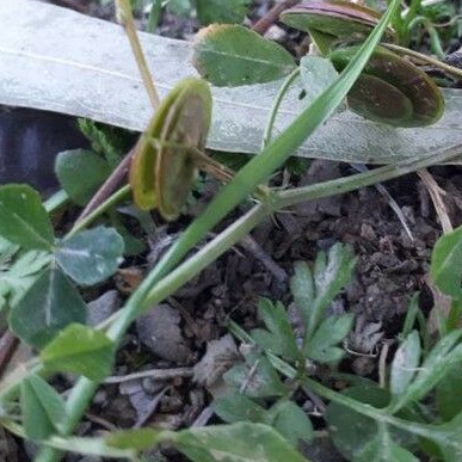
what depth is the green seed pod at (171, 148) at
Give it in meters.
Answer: About 0.146 meters.
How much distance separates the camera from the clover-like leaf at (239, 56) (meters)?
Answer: About 0.161 meters.
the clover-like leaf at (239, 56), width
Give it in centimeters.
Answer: About 0.7 centimeters.
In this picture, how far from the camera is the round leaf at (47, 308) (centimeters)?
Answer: About 15.0 centimeters.
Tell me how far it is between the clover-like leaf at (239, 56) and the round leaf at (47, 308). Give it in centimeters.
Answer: About 3.4 centimeters.
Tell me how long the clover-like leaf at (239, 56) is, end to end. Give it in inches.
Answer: About 0.4 inches.
